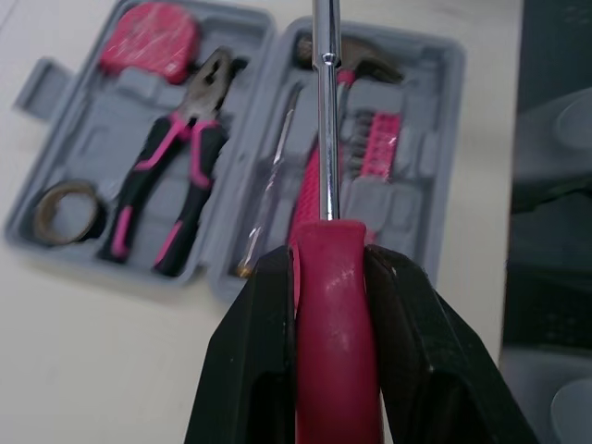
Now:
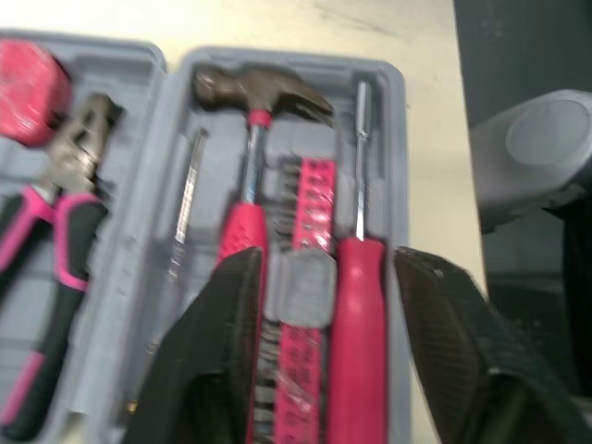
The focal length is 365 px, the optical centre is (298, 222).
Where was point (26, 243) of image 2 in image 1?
[170, 152]
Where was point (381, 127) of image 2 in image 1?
[441, 94]
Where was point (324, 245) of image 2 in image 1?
[384, 176]
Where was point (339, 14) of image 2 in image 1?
out of view
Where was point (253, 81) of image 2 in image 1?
[344, 47]
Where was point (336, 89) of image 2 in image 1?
[408, 59]
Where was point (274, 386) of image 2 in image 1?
hidden
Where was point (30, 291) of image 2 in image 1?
[170, 185]
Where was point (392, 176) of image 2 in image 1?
[444, 132]
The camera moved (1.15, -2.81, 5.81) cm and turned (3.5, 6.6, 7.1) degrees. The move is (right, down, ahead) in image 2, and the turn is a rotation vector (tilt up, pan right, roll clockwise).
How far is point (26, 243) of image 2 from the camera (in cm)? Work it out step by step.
Match in image 1: (170, 152)
Lens distortion: small
With the camera's turn undone = (170, 152) rotated by (-3.5, -6.6, -7.1) degrees = (115, 192)
Parallax in x = 115 - 26 = 89 px
Pixels from centre = 115 - 298 = -183 px
Depth = (focal length · move right - pixels from centre · move ahead) / parallax = (365 · 1.15 - (-183) · 5.81) / 89 = (419.75 - (-1063.23)) / 89 = 1482.98 / 89 = 16.7 cm
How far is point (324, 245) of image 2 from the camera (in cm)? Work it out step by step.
Match in image 1: (384, 176)
Lens distortion: small
With the camera's turn undone = (384, 176) rotated by (-3.5, -6.6, -7.1) degrees = (336, 192)
Parallax in y = 192 - 245 = -53 px
Pixels from centre = 192 - 222 = -30 px
Depth = (focal length · move down - pixels from centre · move ahead) / parallax = (365 · (-2.81) - (-30) · 5.81) / (-53) = (-1025.65 - (-174.3)) / (-53) = -851.35 / (-53) = 16.1 cm
